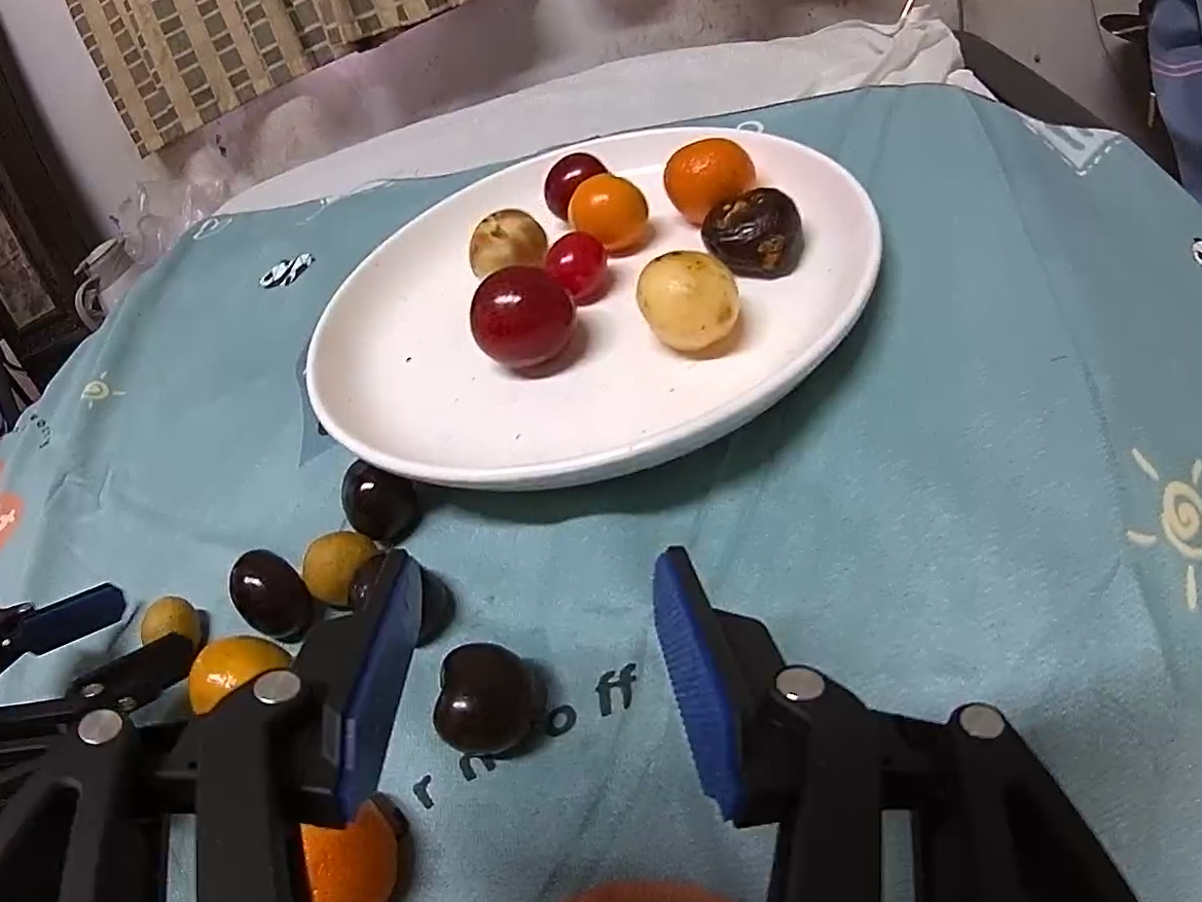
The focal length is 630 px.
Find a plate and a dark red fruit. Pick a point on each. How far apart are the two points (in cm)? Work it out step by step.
Plate: at (398, 381), depth ≈ 28.5 cm
Dark red fruit: at (518, 307), depth ≈ 24.0 cm
Gap across the image ≈ 6.3 cm
Depth gap = 28.5 − 24.0 = 4.5 cm
Distance = √(gap across the image² + depth gap²) = √(6.3² + 4.5²) = 7.7 cm
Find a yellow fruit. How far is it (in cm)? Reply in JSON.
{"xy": [227, 664], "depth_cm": 16.4}
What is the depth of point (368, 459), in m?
0.209
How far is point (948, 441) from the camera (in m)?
0.159
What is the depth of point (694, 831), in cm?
11.8
